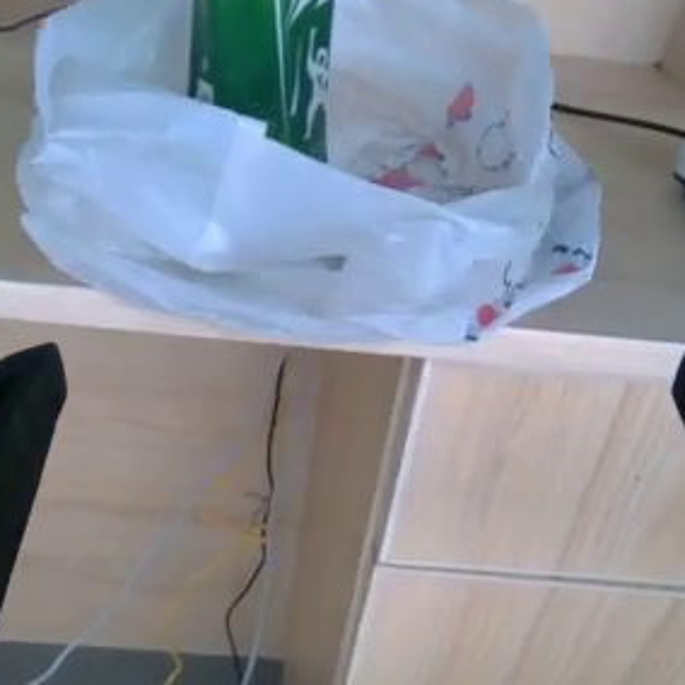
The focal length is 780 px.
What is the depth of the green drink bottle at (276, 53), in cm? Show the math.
Physical span ≈ 5.9 cm
Edge pixels: (192, 49), (330, 56)
Span in pixels = √((330 - 192)² + (56 - 49)²) = 138 px
Depth = focal length × physical span / span in pixels = 780 × 5.9 / 138 = 33.3 cm
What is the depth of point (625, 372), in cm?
34.2
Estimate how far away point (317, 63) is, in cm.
32.3
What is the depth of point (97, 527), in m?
1.013
